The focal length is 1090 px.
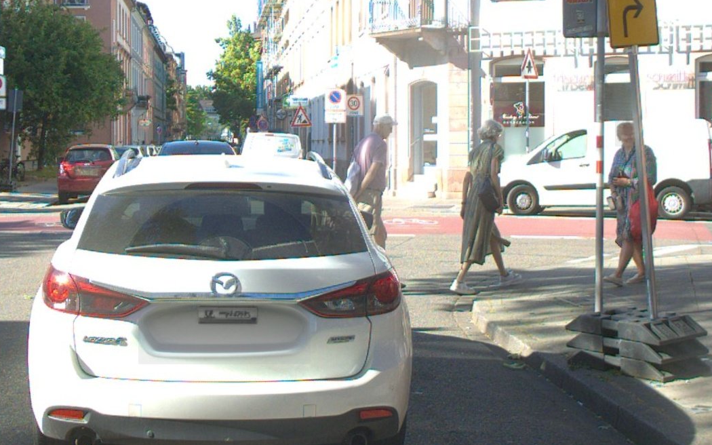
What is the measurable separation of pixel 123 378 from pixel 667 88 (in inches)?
982

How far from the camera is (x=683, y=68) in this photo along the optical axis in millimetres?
27333

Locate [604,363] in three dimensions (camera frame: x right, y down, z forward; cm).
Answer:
(161, 87, 736)

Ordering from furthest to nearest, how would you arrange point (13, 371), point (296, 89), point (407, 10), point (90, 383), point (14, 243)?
1. point (296, 89)
2. point (407, 10)
3. point (14, 243)
4. point (13, 371)
5. point (90, 383)

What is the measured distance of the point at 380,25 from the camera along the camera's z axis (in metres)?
29.4

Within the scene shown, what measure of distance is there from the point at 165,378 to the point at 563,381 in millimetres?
3677

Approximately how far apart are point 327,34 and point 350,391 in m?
45.7

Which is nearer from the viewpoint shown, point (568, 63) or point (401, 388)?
point (401, 388)

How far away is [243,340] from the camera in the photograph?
452cm

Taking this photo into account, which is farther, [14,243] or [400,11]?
[400,11]

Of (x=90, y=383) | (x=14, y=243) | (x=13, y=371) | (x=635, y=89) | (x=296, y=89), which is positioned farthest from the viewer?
(x=296, y=89)

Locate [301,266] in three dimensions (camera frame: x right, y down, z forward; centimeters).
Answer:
(-23, 17, 458)

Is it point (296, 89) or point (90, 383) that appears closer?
point (90, 383)

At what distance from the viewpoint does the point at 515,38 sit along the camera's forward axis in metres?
28.3

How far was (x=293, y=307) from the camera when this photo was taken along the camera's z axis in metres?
4.58

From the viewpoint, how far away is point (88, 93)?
41839mm

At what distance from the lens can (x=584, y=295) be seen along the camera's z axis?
1043 centimetres

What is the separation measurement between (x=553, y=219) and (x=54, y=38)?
2630 cm

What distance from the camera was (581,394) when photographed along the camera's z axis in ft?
23.4

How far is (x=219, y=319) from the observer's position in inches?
177

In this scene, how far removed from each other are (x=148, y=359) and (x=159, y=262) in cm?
39

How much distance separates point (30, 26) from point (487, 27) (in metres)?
20.6

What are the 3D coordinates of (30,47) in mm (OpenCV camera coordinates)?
(-12272, -6246, 40185)
